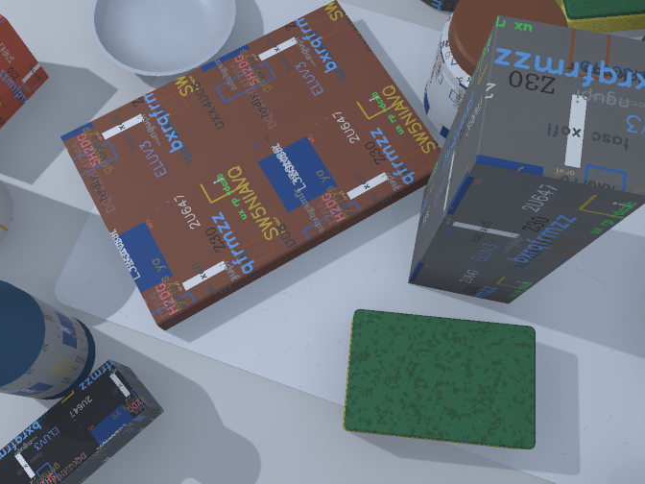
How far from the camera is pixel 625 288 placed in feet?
1.430

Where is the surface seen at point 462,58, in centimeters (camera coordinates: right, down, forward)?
(8.3, -10.9, 38.4)

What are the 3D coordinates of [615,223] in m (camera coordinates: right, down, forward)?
(0.124, -0.008, 0.275)

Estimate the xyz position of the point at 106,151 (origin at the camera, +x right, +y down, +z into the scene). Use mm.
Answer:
(-148, -62, 440)

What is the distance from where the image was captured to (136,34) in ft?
1.601

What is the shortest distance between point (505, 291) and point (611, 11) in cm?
23.1

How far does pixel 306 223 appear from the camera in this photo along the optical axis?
16.75 inches

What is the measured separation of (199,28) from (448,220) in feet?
0.919

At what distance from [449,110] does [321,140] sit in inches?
3.47

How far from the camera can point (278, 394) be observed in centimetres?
41.5

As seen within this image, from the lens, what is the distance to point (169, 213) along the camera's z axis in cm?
42.7

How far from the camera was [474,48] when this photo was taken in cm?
38.1

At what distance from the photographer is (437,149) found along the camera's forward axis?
17.41 inches

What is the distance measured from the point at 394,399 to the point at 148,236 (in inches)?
7.39

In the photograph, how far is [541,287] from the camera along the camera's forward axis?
436mm

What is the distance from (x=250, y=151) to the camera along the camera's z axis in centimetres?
44.1

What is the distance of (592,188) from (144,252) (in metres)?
0.278

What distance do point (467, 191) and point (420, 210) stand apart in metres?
0.174
